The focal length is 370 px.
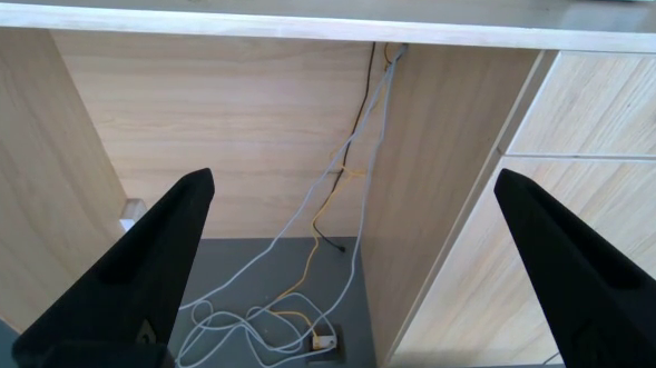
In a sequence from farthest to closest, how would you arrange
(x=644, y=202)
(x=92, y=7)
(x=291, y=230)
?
(x=291, y=230) → (x=644, y=202) → (x=92, y=7)

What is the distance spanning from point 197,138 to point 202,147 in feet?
0.10

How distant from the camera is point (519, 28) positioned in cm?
32.4

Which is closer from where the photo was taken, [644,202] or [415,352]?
[644,202]

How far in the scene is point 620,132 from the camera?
411 millimetres

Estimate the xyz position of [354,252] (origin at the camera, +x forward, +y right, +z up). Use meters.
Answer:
(1.262, 0.092, -0.235)

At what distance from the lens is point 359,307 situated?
116.4 centimetres

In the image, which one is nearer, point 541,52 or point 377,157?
point 541,52

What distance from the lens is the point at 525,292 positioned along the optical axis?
66.8 cm

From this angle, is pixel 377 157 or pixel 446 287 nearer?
pixel 446 287

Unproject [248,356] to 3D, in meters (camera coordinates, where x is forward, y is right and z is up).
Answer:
(1.066, -0.225, -0.495)

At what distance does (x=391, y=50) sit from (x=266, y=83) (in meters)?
0.30

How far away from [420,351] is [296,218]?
0.58 meters

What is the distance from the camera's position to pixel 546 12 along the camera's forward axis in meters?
0.36

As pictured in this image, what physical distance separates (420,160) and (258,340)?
734 mm

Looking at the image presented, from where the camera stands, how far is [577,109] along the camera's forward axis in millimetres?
386

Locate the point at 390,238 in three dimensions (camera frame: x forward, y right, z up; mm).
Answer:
(915, 153, -135)

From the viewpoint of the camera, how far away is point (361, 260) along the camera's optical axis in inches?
49.58

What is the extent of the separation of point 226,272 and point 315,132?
56.1 cm

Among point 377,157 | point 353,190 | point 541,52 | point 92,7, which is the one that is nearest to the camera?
point 92,7

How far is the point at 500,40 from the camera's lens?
1.076ft

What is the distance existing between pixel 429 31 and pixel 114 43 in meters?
0.77

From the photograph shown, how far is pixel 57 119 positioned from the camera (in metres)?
0.83
